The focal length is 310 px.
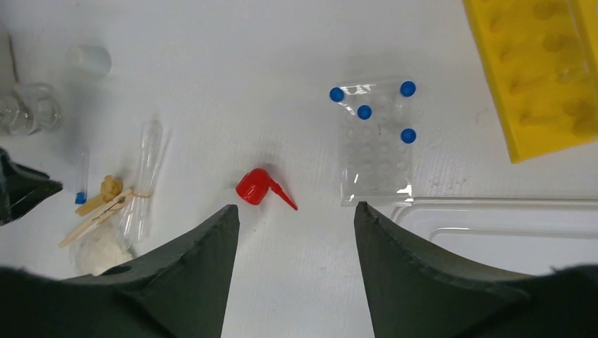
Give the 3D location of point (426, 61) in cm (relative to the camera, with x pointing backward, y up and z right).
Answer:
(-32.6, 11.9, 13.7)

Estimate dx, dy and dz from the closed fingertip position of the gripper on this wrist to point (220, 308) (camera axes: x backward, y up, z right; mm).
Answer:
(34, -34, -29)

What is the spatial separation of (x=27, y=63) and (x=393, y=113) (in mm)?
559

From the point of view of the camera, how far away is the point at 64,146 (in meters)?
0.47

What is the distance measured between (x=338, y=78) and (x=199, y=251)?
303mm

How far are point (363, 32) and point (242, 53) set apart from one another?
0.15m

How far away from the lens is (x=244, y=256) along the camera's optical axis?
406 mm

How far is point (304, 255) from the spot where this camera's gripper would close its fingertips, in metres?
0.25

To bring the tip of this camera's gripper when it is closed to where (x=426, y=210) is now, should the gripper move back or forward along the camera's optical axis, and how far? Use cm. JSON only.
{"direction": "forward", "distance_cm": 18.3}

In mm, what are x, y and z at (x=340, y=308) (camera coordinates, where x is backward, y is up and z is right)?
(-377, -170, 51)

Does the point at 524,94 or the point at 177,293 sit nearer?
the point at 177,293

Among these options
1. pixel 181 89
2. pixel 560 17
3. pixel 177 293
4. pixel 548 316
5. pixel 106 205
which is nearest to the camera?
pixel 548 316

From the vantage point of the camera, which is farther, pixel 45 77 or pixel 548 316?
pixel 45 77

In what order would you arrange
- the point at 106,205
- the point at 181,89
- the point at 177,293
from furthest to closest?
the point at 106,205 → the point at 181,89 → the point at 177,293

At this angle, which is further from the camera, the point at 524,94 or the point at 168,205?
the point at 168,205

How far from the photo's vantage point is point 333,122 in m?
0.36

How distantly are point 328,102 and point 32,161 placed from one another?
49.5cm

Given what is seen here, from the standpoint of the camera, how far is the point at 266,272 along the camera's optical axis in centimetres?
39.9

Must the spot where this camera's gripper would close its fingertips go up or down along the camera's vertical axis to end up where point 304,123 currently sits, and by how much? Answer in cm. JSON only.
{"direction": "up", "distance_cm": 7.6}

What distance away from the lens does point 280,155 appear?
0.38 metres

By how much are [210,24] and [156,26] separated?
0.08 meters

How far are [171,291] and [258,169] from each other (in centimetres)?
28.9

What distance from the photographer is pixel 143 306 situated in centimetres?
5.8

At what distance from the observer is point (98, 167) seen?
1.501 ft

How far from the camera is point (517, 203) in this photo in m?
0.31

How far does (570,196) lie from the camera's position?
303 mm

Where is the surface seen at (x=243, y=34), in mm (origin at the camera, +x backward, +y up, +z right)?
(-378, 172, -70)
